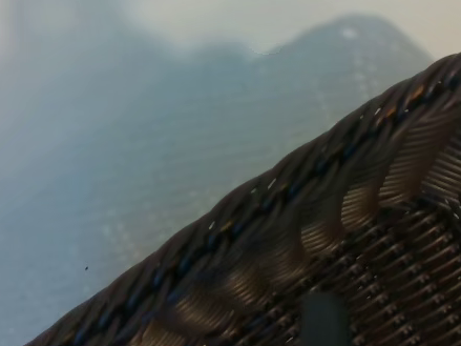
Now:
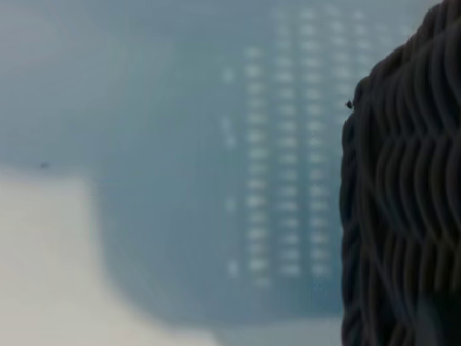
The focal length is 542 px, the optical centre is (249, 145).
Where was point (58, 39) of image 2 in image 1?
[59, 141]
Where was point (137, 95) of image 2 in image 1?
[125, 163]
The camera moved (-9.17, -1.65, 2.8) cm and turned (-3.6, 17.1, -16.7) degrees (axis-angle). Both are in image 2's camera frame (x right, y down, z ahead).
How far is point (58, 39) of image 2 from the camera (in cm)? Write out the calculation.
Same point in image 1: (59, 141)
Lens distortion: small
Without the rotation = (59, 141) rotated by (3.6, -17.1, 16.7) degrees = (-133, 13)
Parallax in x = -133 − 58 = -191 px
Pixels from centre = -133 − 249 = -382 px
Depth = (focal length × move right − pixels from centre × move ahead) ÷ parallax = (542 × (-9.17) − (-382) × 2.8) ÷ (-191) = (-4970.14 − (-1069.6)) ÷ (-191) = -3900.54 ÷ (-191) = 20.4 cm
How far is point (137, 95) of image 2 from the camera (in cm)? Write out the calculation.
Same point in image 1: (125, 163)
Lens distortion: small
Without the rotation = (125, 163) rotated by (3.6, -17.1, 16.7) degrees = (-56, 63)
Parallax in x = -56 − 137 = -193 px
Pixels from centre = -56 − 249 = -305 px
Depth = (focal length × move right − pixels from centre × move ahead) ÷ parallax = (542 × (-9.17) − (-305) × 2.8) ÷ (-193) = (-4970.14 − (-854)) ÷ (-193) = -4116.14 ÷ (-193) = 21.3 cm
